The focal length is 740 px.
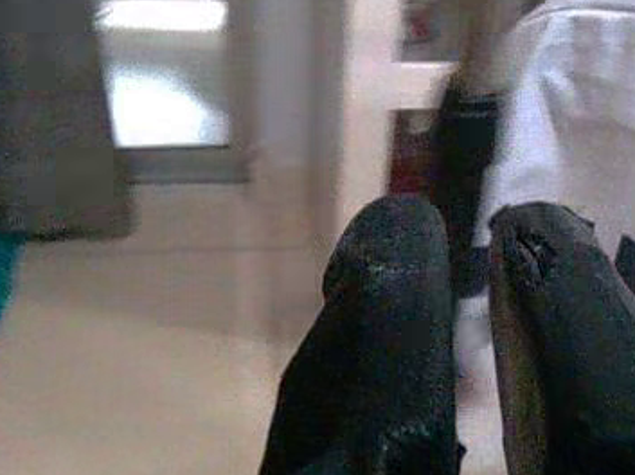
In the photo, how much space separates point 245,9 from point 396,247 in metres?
1.137

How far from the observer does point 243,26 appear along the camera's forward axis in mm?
1168

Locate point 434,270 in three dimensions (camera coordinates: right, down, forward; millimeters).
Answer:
(12, 3, 77)

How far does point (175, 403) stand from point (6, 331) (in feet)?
0.924

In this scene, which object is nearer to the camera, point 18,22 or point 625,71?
point 625,71

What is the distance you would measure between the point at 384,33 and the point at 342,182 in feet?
0.668

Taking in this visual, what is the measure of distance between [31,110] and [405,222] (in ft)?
3.475

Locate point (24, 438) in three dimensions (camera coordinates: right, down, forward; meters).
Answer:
(-0.358, 0.245, 0.977)

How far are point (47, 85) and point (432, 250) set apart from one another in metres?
1.041

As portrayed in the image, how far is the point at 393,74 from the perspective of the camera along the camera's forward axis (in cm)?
83.1

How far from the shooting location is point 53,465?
3.123 feet

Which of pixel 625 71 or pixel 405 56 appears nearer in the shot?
pixel 625 71

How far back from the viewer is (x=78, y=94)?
104.4 centimetres

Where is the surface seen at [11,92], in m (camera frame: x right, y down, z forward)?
(-0.409, -0.197, 1.027)

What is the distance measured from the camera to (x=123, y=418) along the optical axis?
99.9 centimetres

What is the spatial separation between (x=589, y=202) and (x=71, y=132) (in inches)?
35.97

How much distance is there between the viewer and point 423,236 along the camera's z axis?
0.267 ft

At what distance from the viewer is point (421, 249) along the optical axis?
7.9 cm

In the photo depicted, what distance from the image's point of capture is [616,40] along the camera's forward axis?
0.262 meters

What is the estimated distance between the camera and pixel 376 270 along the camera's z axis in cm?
7.4
